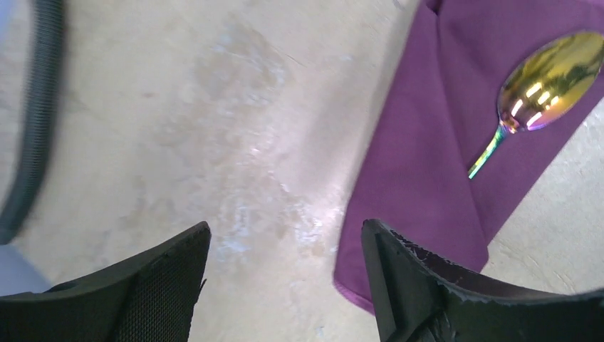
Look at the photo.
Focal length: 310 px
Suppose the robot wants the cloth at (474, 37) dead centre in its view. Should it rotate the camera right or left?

Right

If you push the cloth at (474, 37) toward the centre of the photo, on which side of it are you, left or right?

Right

